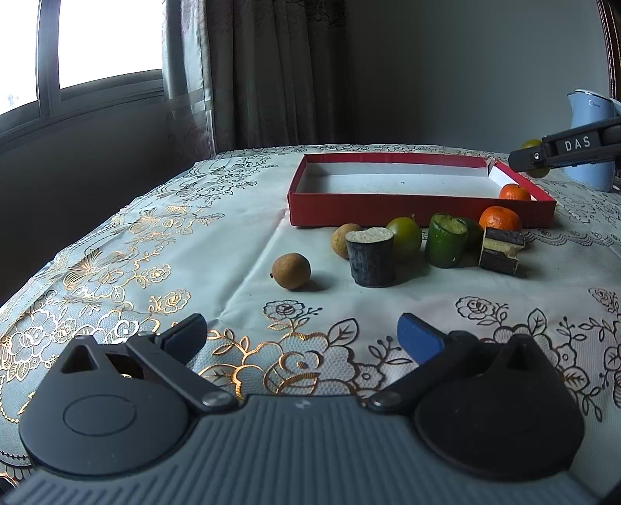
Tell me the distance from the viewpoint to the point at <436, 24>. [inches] Approximately 36.1 inches.
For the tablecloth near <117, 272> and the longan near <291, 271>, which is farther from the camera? the tablecloth
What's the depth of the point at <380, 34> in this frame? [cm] 106.6 centimetres from the camera.
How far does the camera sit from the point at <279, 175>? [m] Roughly 0.465 metres.
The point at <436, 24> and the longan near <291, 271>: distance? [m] 1.394 metres or so.
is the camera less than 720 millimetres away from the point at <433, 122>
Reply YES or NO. NO
